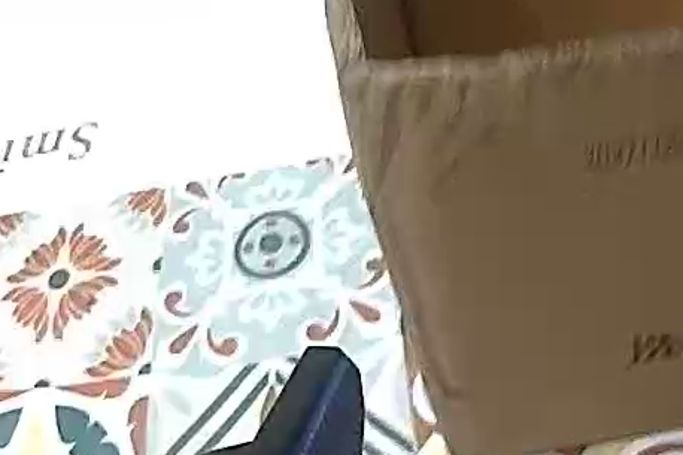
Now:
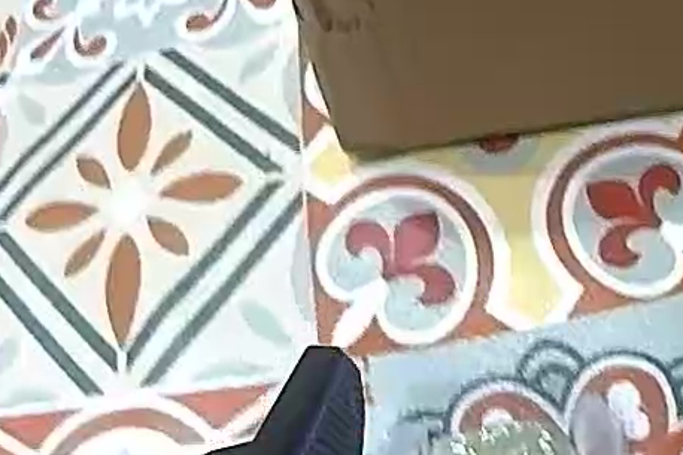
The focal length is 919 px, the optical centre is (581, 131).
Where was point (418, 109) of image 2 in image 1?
[508, 434]
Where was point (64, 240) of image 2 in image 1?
out of view
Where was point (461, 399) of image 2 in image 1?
out of view
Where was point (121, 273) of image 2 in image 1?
out of view
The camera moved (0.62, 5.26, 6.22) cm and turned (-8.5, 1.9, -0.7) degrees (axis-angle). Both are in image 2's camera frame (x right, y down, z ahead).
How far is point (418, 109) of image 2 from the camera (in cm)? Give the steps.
Same point in image 1: (508, 434)
Lens distortion: too large to triangulate
Estimated depth ≈ 19.2 cm
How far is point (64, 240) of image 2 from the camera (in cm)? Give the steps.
Same point in image 1: out of view, so can't triangulate
Estimated depth ≈ 19.5 cm
